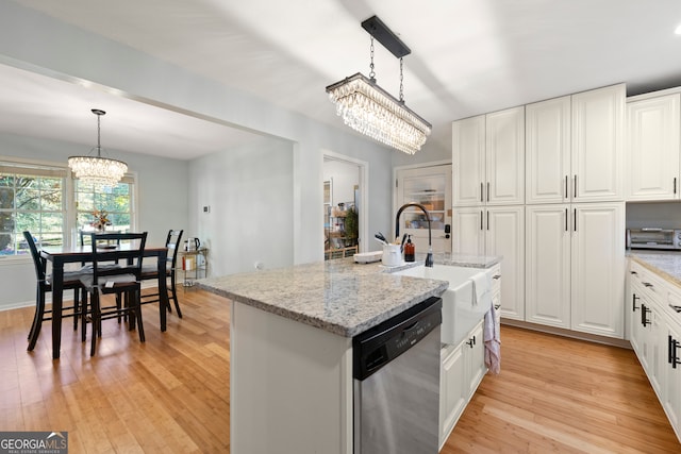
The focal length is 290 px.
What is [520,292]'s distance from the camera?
10.0 ft

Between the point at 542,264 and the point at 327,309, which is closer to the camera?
the point at 327,309

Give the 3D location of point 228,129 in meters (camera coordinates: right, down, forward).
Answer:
(-1.49, -1.30, 3.87)

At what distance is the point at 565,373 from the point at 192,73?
12.4 feet

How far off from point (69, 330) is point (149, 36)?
3.17m

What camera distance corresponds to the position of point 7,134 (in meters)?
3.90

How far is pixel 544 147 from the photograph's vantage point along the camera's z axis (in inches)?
115

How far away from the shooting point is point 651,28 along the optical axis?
183 centimetres

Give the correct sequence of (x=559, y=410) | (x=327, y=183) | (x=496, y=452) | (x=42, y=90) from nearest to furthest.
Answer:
(x=496, y=452) → (x=559, y=410) → (x=42, y=90) → (x=327, y=183)

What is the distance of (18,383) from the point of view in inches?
81.1

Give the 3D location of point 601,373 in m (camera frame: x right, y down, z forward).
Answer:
(1.98, 1.12, 2.21)

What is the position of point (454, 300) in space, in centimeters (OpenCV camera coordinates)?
(52, 33, 131)

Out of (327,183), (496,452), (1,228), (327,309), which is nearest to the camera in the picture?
(327,309)

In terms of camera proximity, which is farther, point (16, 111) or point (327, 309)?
point (16, 111)

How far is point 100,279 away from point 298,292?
101 inches

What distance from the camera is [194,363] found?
7.82 ft

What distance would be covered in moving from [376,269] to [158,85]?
6.86 ft

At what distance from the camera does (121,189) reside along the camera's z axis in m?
4.95

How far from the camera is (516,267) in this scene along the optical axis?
10.1 feet

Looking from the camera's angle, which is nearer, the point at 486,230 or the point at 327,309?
the point at 327,309

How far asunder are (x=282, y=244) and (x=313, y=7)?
2894mm

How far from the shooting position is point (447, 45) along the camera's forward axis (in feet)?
6.56

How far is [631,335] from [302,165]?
3.43 m
